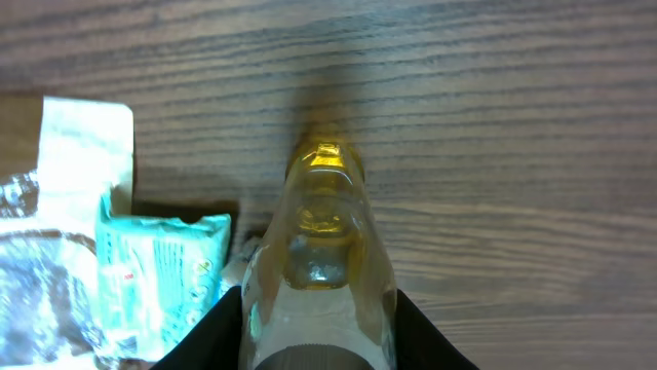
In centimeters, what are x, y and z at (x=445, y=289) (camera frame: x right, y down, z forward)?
(8.2, 7.2, 22.7)

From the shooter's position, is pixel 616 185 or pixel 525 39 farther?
pixel 616 185

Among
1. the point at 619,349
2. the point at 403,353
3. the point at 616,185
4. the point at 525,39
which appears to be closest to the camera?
the point at 403,353

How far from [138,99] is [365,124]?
0.130 m

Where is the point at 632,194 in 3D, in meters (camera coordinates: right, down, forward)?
(0.190, 0.007, 0.203)

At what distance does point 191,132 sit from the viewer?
0.193 metres

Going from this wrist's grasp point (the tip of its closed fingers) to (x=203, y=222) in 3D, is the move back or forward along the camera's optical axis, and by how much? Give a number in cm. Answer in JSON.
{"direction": "forward", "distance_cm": 9.1}

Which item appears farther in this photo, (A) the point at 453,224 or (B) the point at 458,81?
(A) the point at 453,224

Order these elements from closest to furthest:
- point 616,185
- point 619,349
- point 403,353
point 403,353
point 616,185
point 619,349

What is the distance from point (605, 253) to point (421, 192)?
0.132 meters

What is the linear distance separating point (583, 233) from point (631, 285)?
0.057 m

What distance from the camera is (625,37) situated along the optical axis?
175 millimetres

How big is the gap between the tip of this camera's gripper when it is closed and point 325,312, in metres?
0.015

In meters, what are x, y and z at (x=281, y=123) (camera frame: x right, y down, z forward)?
(-0.025, -0.034, 0.191)

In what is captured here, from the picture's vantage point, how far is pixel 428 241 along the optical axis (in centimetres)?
21.5

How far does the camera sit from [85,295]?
8.17 inches

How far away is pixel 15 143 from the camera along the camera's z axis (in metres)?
0.177

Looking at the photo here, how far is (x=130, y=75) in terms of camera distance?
0.600ft

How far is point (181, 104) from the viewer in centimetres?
18.8

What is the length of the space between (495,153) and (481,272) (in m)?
0.082

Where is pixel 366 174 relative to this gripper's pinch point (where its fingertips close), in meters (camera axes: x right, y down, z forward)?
(0.025, -0.040, 0.106)

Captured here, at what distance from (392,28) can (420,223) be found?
116 millimetres

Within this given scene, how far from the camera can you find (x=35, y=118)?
0.179 meters

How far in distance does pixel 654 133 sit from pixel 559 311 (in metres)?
0.129

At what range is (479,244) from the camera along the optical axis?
0.215 m

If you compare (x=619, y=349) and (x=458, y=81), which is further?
(x=619, y=349)

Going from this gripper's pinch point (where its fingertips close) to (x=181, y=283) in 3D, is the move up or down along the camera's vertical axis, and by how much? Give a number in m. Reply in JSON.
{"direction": "down", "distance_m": 0.024}
